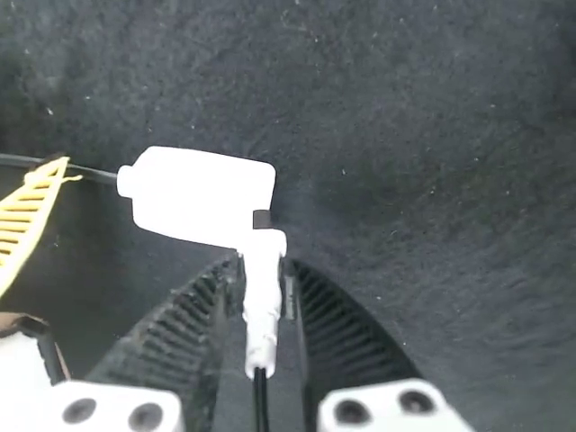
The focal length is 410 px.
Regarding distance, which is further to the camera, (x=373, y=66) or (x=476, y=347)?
(x=476, y=347)

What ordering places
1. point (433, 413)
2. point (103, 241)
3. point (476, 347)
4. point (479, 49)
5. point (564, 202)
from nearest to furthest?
point (433, 413) → point (479, 49) → point (564, 202) → point (103, 241) → point (476, 347)

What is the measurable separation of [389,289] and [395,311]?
0.014m

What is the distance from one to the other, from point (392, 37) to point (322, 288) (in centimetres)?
8.0

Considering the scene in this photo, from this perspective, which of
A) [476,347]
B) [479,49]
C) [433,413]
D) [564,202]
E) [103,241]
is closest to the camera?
[433,413]

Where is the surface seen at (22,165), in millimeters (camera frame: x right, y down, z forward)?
(-99, -17, 156)

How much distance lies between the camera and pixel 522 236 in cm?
16.5

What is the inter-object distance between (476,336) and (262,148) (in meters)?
0.137

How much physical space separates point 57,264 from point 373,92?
6.04 inches

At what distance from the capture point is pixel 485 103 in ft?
0.450

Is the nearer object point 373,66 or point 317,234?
point 373,66

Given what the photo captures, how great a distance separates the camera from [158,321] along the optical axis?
9.6cm

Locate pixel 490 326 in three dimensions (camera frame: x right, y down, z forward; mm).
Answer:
(97, 54, 192)

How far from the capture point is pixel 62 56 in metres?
0.135

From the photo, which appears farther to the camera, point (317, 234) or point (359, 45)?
point (317, 234)

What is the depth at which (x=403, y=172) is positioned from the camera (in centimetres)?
15.2

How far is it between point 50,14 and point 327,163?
4.01 inches

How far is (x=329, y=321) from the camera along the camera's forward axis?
98 mm

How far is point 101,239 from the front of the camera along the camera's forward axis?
0.577 feet

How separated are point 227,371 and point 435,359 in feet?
0.353

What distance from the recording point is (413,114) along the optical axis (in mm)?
140

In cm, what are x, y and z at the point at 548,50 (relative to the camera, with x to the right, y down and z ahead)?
(8.3, -5.0, 12.7)

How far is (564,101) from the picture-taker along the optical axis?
13.6 centimetres
